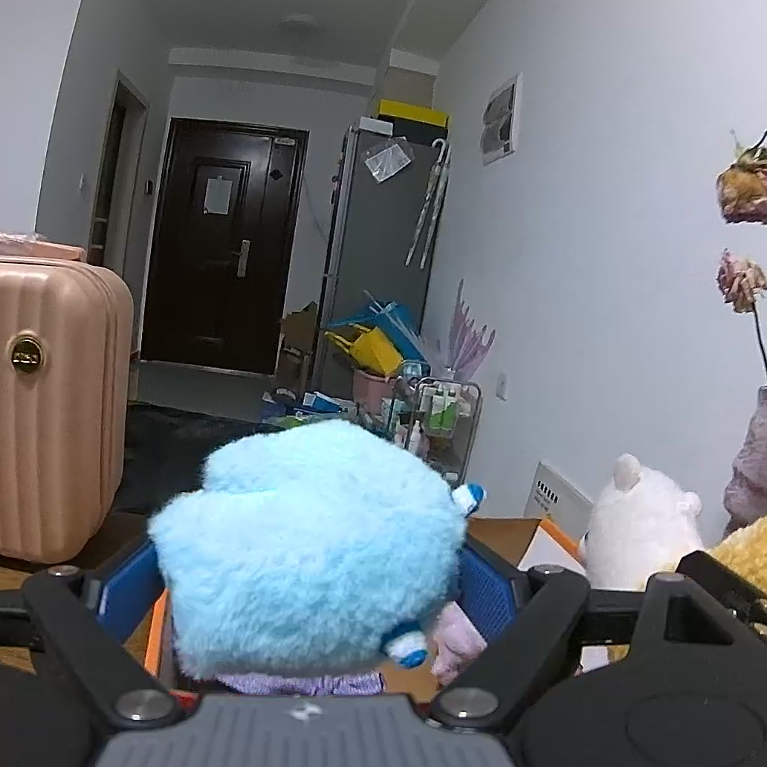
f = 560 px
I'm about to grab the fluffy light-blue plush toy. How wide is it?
Around 0.075 m across.

